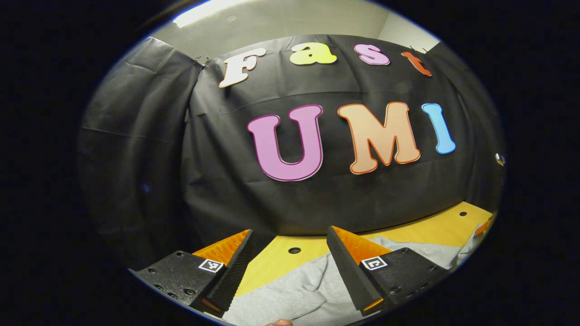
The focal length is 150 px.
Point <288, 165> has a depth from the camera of 57.2 centimeters.
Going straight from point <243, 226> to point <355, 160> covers 60.8 centimeters.
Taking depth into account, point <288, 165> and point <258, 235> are 42.4 centimeters apart.
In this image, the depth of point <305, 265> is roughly 37.2 centimeters.
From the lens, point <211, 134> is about 60.5 centimeters away.
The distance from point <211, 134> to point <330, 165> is 55.8 centimeters.
